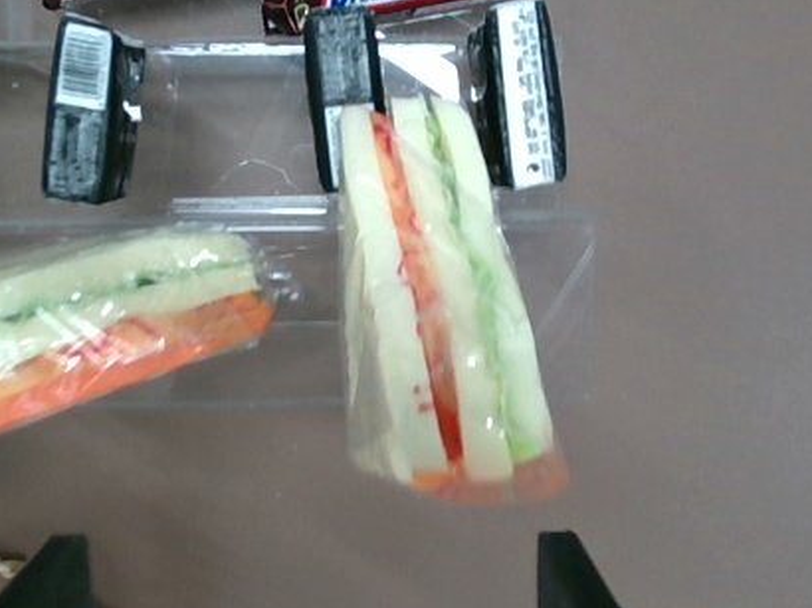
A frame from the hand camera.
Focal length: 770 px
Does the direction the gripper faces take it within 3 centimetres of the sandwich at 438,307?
no
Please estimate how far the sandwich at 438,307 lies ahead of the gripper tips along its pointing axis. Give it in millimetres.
85 millimetres
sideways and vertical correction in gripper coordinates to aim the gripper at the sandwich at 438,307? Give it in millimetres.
right: 31 millimetres, then up: 34 millimetres
